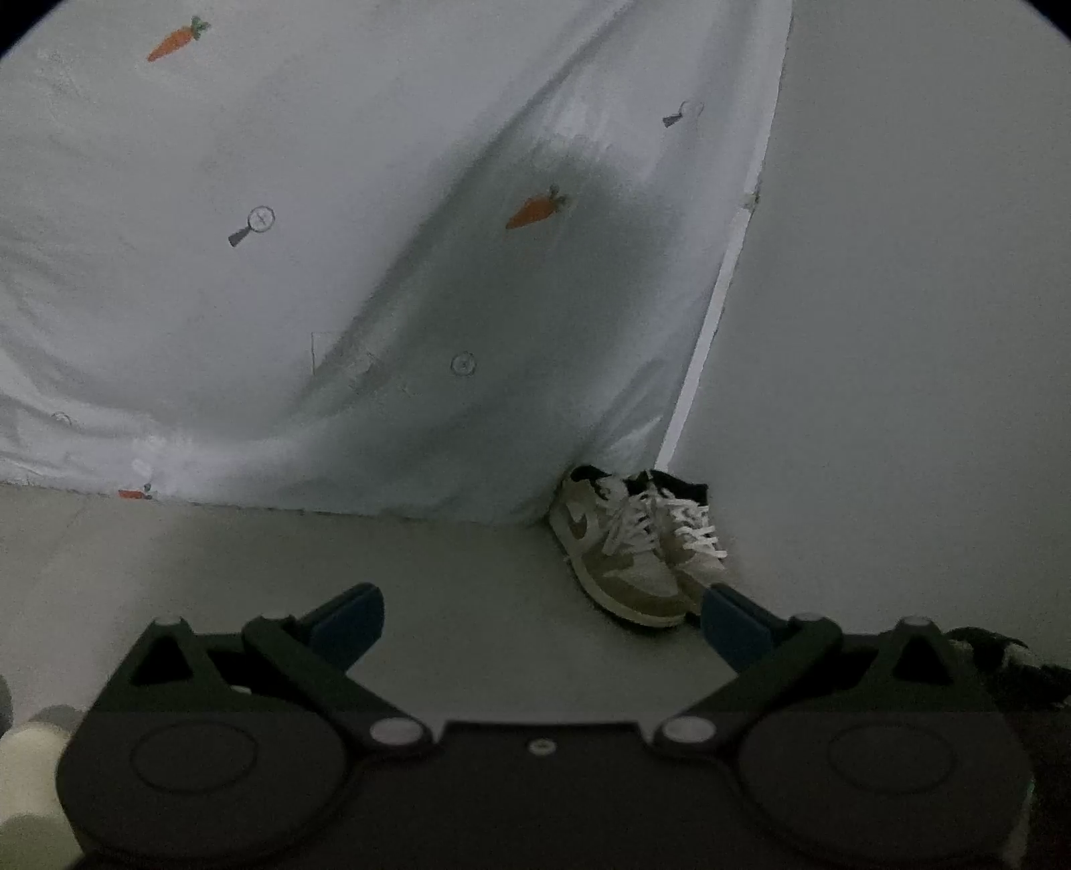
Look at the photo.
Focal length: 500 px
Q1. Jaw opening for the shoe at (x=600, y=514)? Give it in mm.
A1. 99 millimeters

Q2. Let me know the depth of the white sheet at (x=392, y=134). Give it in mm.
A2. 412 millimeters

